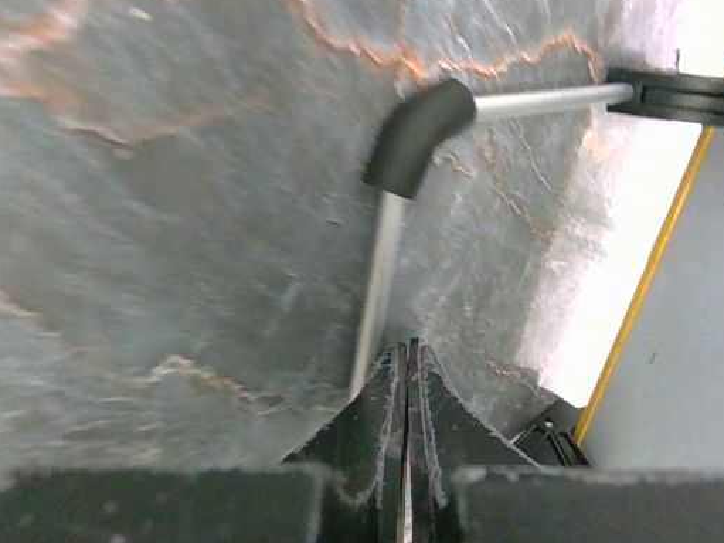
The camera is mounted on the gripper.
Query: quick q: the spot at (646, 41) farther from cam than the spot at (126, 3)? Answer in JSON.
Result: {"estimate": true}
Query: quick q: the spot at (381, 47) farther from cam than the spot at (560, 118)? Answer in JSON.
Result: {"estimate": false}
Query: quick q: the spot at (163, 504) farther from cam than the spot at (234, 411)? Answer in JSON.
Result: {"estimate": false}
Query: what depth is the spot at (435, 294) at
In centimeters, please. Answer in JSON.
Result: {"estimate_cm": 15.6}
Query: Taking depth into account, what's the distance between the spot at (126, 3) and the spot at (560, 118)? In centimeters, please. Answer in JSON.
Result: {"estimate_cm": 12.4}
